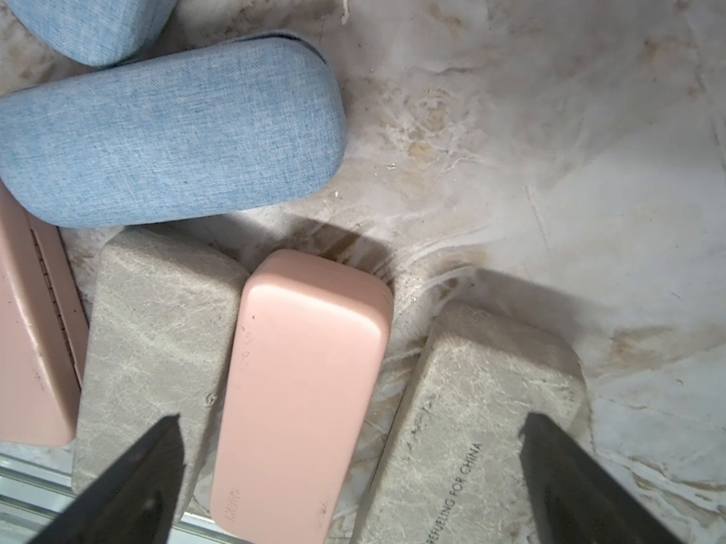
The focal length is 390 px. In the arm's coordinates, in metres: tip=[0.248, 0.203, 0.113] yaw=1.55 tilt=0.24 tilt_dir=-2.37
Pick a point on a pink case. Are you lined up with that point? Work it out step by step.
Pink case: pixel (314, 307)
Going straight down, the gripper lands at: (394, 264)
Gap right in the picture ≈ -0.031 m
Gap up in the picture ≈ -0.008 m
Picture right, in the arm's axes = (cos(yaw), sin(yaw)) = (cos(1.55), sin(1.55)) = (0.021, 1.000)
Picture up, in the arm's axes = (-sin(yaw), cos(yaw)) = (-1.000, 0.021)
Move = gap right × picture right + gap up × picture up = -0.031 × (0.021, 1.000) + (-0.008) × (-1.000, 0.021) = (0.007, -0.031) m
Target = tip + move = (0.248, 0.203) + (0.007, -0.031) = (0.255, 0.172) m
Distance to move = √(0.007² + (-0.031)²) = 0.032 m
Lined up (within 0.02 m)? 0.032 ≥ 0.02, so no
